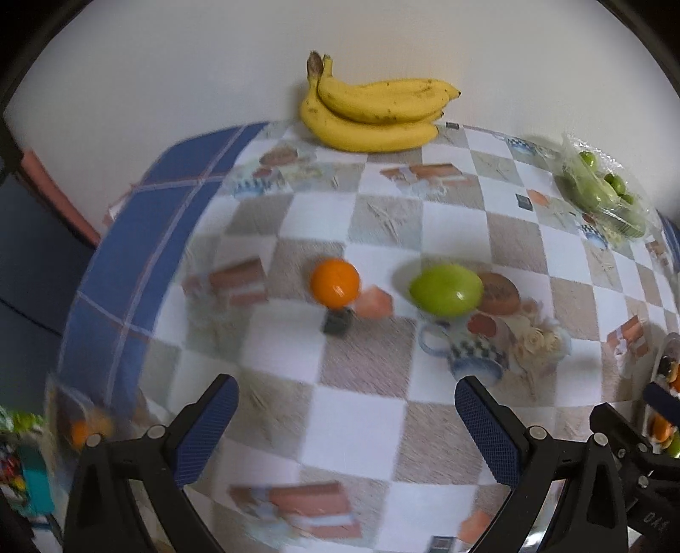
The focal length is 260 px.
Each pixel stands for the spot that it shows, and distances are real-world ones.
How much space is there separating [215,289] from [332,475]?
7.60 inches

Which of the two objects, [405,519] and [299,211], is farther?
[299,211]

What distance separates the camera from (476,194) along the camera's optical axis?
0.243m

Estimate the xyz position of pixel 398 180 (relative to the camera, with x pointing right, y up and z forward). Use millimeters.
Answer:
(59, 129, 260)

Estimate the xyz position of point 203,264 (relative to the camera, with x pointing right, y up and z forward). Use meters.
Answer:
(-0.148, 0.037, 0.245)

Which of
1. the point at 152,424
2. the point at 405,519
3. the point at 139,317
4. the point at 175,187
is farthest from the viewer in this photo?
the point at 175,187

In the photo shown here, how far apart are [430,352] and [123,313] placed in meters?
0.343

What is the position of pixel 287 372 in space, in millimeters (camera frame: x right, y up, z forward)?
(-44, -57, 192)

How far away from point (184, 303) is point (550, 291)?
36.0 cm

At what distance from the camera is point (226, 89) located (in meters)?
0.309

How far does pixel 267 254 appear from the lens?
238mm

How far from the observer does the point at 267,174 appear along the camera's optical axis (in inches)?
11.42

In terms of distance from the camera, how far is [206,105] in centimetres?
33.6

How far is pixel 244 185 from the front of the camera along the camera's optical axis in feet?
0.946

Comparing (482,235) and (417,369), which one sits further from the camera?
(482,235)

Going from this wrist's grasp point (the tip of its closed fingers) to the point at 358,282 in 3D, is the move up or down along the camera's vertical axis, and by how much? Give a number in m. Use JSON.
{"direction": "up", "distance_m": 0.047}

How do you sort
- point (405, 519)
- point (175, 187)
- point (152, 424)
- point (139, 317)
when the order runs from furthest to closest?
point (175, 187), point (139, 317), point (152, 424), point (405, 519)

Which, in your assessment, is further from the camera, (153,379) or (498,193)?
(498,193)

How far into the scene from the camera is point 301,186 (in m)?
0.272

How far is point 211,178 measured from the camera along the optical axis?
0.311m

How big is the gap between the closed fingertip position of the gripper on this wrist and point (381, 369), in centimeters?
6.5

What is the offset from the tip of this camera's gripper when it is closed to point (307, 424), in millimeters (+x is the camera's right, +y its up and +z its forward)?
(-27, -57, 45)

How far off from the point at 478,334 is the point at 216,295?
0.770 ft

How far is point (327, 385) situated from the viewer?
186 mm

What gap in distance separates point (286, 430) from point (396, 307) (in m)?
0.128

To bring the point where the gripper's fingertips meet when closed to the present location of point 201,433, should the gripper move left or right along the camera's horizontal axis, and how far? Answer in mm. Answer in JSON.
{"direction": "left", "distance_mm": 48}

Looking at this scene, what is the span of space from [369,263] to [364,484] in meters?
0.176
